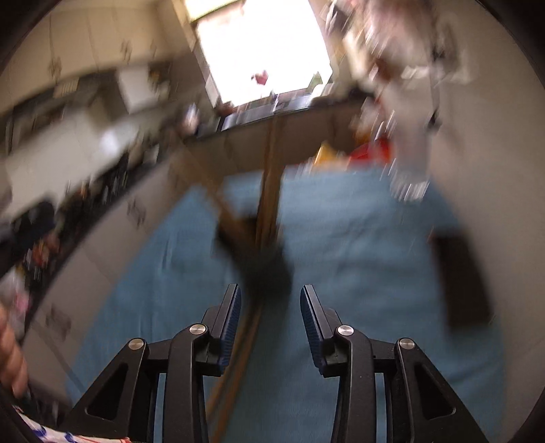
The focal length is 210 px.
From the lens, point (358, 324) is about 213 mm away.
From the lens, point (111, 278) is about 872 mm away.
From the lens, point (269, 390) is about 183 mm away.
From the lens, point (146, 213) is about 1143 mm away.
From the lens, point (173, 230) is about 511 mm away.
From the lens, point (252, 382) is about 195 mm away.
